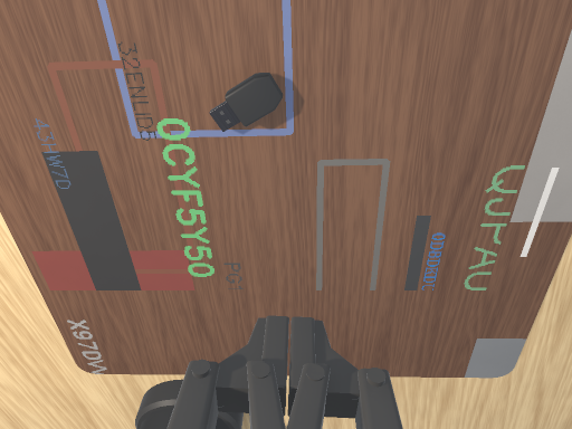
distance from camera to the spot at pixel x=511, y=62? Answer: 196 mm.
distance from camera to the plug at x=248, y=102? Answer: 201 mm.
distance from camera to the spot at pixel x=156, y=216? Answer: 252 mm.
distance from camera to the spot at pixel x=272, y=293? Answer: 284 mm.
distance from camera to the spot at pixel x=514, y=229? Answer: 248 mm.
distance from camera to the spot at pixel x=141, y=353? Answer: 326 mm.
